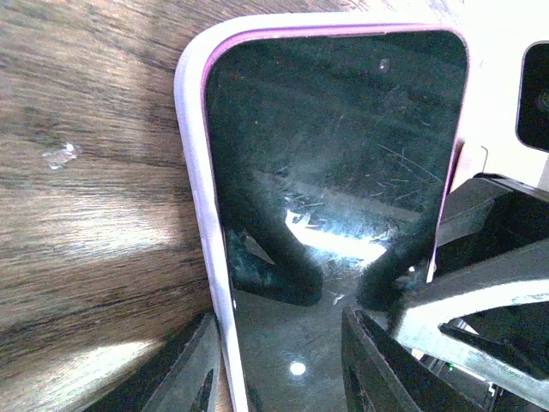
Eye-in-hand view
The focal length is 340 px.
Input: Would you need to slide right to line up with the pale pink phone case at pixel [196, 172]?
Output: Nope
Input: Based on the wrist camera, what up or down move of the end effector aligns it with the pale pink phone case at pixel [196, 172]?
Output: In end-effector coordinates, the vertical delta from the gripper's pointing axis to the pale pink phone case at pixel [196, 172] is 48 mm up.
